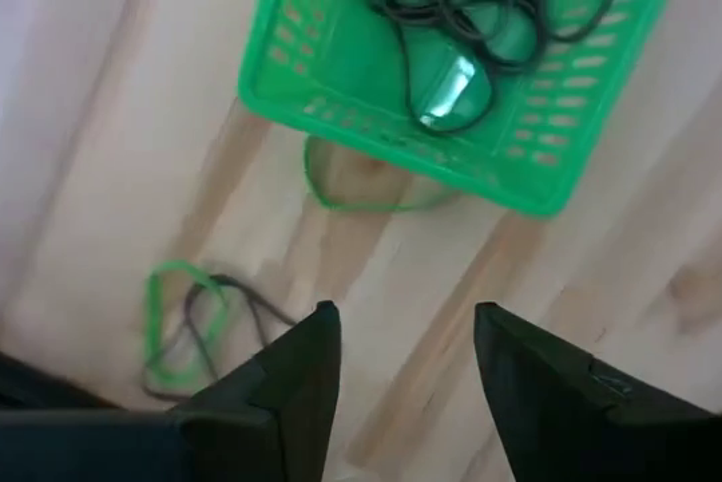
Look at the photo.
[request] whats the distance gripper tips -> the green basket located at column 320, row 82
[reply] 0.122 m, roughly.
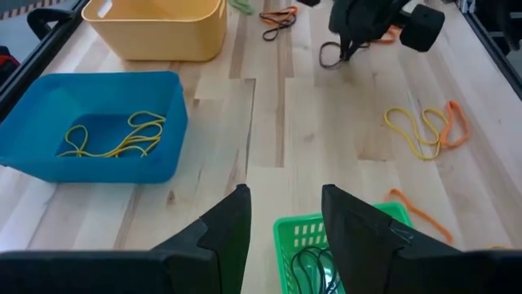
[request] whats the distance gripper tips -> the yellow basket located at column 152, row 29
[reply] 0.366 m, roughly.
